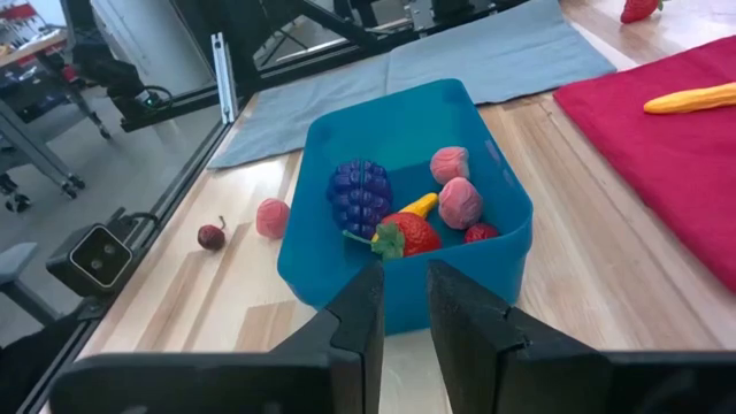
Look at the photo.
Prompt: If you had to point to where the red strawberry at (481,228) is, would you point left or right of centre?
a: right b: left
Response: a

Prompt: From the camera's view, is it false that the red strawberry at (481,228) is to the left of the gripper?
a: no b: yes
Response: b

